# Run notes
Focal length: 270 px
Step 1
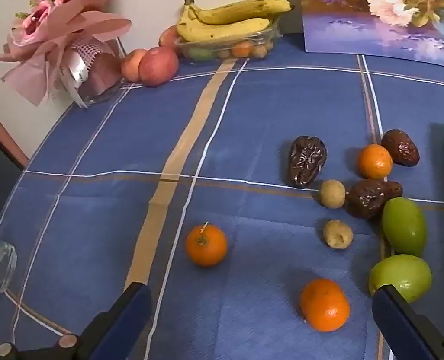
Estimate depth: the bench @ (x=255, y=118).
12.7in.

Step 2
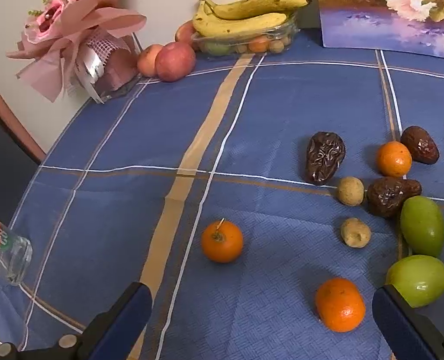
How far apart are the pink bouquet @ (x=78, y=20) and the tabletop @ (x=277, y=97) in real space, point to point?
13.2in.

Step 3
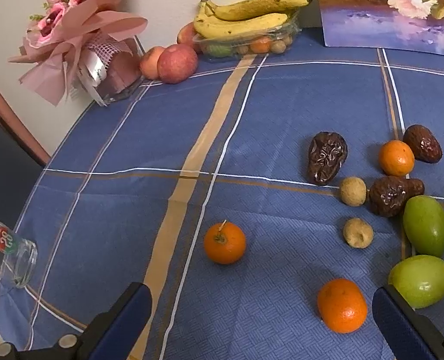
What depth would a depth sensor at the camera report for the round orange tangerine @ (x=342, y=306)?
5.6in.

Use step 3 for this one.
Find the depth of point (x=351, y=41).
14.2in.

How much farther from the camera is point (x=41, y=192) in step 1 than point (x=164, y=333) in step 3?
6.9in.

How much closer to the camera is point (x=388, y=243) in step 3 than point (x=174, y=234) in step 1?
2.9in.

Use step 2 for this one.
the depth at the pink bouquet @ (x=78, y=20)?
12.5in.

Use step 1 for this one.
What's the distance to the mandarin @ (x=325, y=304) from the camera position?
6.0in.

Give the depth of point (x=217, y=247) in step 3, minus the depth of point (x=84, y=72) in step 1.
-7.1in.

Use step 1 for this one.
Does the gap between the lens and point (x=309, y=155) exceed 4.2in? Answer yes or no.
Yes.

